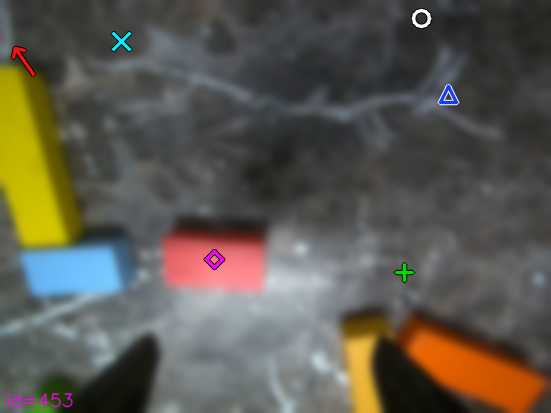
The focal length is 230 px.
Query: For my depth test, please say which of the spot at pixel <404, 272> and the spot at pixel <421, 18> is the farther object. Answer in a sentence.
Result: Given the spot at pixel <404, 272> and the spot at pixel <421, 18>, the farther one from the lens is the spot at pixel <404, 272>.
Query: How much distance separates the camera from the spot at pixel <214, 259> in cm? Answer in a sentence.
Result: The depth of the spot at pixel <214, 259> is 13.3 cm.
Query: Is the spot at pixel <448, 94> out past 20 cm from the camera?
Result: no
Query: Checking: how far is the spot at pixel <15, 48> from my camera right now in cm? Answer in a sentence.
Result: In this image, the depth of the spot at pixel <15, 48> is roughly 12.2 cm.
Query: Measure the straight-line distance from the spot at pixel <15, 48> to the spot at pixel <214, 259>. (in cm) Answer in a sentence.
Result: A straight line from the spot at pixel <15, 48> to the spot at pixel <214, 259> would be 15.6 cm long.
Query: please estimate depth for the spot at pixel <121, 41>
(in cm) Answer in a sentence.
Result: The range from the camera to the spot at pixel <121, 41> is 12.2 cm.
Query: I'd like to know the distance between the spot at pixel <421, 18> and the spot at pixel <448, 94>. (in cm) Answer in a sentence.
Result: The spot at pixel <448, 94> lies at a distance from the spot at pixel <421, 18> of about 3.8 cm.
